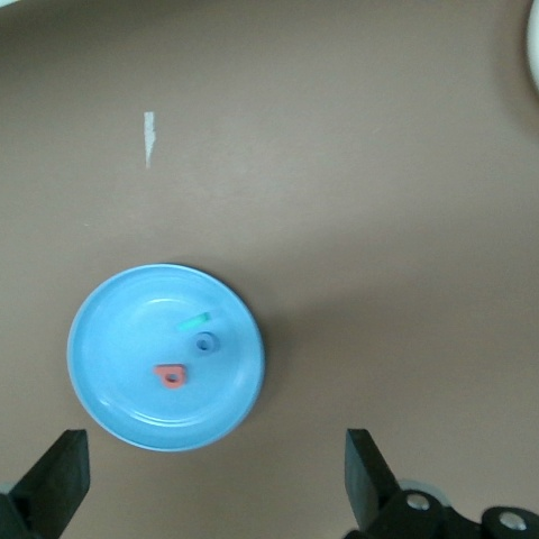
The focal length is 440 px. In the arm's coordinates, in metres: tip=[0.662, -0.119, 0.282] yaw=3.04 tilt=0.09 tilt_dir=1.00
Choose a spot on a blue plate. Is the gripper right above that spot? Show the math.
Blue plate: at (166, 356)
Where the gripper would land: (247, 286)
Error right in the picture ≈ -0.086 m
Error up in the picture ≈ -0.072 m
Picture right, in the arm's axes = (cos(yaw), sin(yaw)) = (cos(3.04), sin(3.04)) = (-0.995, 0.101)
Picture up, in the arm's axes = (-sin(yaw), cos(yaw)) = (-0.101, -0.995)
Move = error right × picture right + error up × picture up = -0.086 × (-0.995, 0.101) + (-0.072) × (-0.101, -0.995) = (0.093, 0.063) m
Goal = tip + move = (0.662, -0.119) + (0.093, 0.063) = (0.755, -0.056) m
Length of the move = √(0.093² + 0.063²) = 0.112 m
Lined up (within 0.02 m)? 0.112 ≥ 0.02, so no
